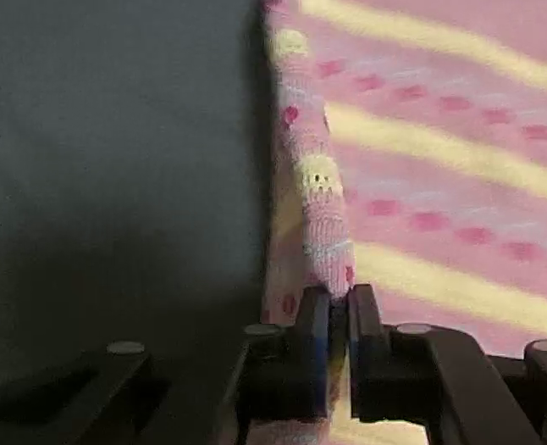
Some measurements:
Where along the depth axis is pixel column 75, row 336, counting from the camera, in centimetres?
roughly 19.2cm
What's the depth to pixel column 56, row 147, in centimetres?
roughly 21.9cm
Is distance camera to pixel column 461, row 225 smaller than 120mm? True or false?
false
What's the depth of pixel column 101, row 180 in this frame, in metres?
roughly 0.212m
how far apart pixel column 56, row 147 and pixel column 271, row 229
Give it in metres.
roughly 0.087m
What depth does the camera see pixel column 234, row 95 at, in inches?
roughly 8.6in
